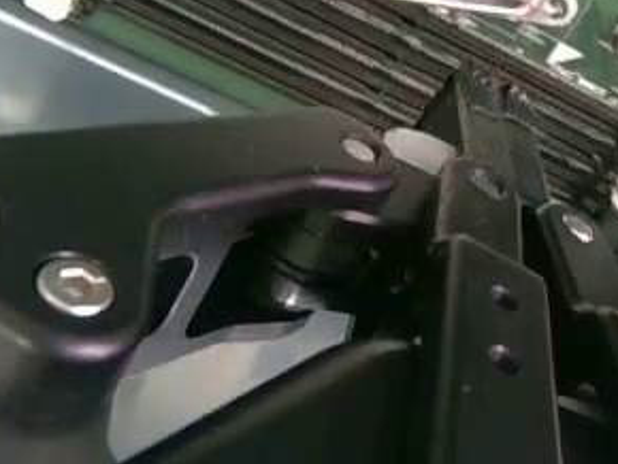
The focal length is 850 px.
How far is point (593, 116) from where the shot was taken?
208 mm

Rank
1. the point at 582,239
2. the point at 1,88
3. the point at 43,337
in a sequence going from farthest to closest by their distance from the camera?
the point at 1,88, the point at 582,239, the point at 43,337

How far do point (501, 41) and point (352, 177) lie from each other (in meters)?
0.12

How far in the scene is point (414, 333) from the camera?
92mm

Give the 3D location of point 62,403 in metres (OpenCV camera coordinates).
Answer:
(-0.019, 0.014, 0.072)

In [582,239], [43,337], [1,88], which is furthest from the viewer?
[1,88]

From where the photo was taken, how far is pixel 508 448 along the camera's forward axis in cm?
7.1

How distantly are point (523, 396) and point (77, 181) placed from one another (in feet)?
0.15

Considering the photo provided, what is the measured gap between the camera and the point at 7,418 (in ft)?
0.24

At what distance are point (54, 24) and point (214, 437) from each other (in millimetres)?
169

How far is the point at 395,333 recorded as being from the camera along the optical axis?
0.10 meters

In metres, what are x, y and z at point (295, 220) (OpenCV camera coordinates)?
(-0.001, -0.002, 0.105)

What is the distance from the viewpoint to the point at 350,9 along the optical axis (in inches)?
7.95

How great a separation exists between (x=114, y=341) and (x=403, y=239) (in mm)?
50

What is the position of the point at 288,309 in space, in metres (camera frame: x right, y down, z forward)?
(-0.002, 0.010, 0.110)

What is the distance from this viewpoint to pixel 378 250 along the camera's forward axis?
111 mm

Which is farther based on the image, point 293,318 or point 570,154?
point 570,154

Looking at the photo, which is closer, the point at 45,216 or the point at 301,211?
the point at 45,216

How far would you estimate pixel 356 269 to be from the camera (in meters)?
0.11

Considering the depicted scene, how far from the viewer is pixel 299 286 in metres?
0.11

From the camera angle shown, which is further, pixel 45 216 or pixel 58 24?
pixel 58 24

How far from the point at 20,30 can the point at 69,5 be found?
0.069 ft

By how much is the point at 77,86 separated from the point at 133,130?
122 mm
